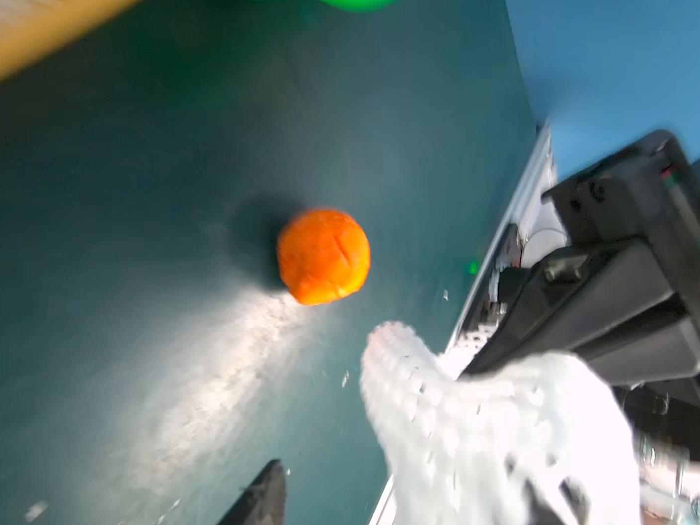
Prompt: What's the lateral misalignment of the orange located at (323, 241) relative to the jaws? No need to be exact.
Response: left 5 centimeters

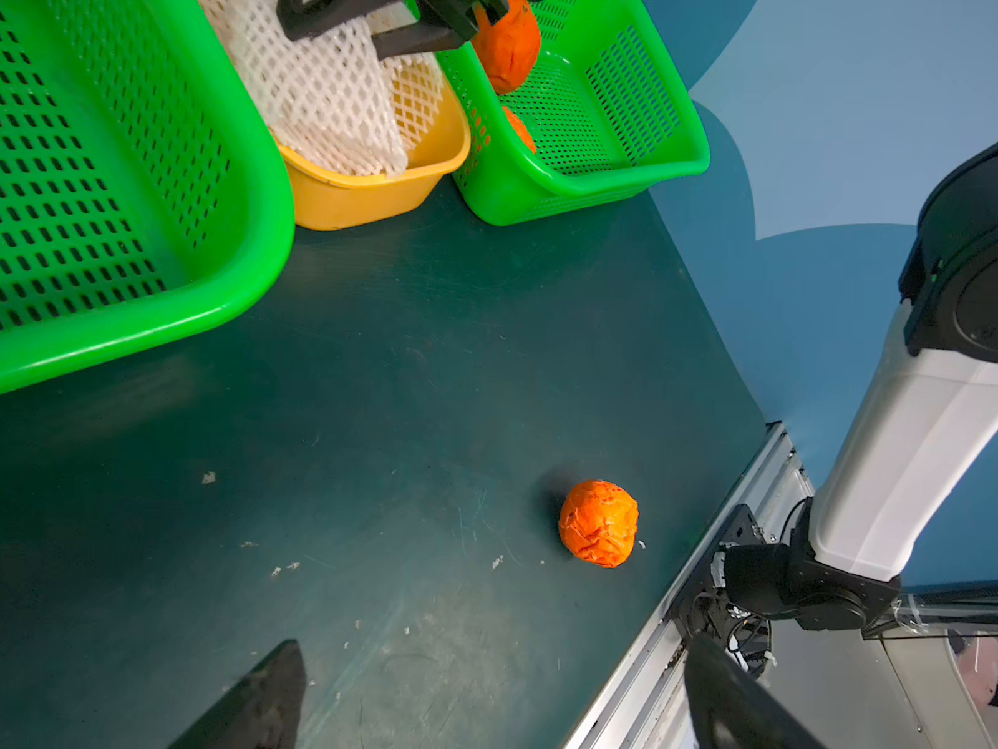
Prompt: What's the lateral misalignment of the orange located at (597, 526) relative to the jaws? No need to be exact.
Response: right 7 centimeters

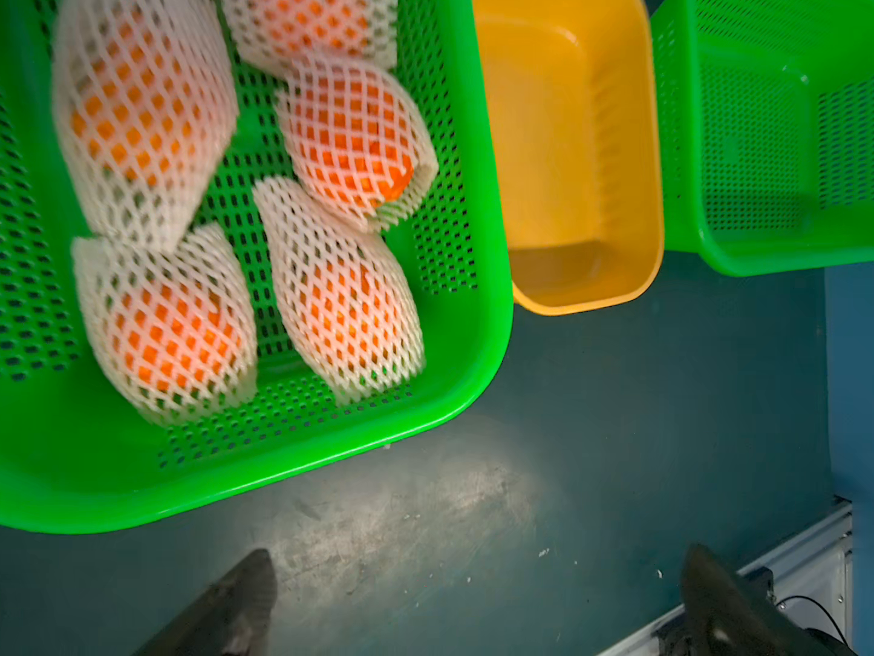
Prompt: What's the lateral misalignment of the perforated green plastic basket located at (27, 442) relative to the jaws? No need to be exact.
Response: left 20 centimeters

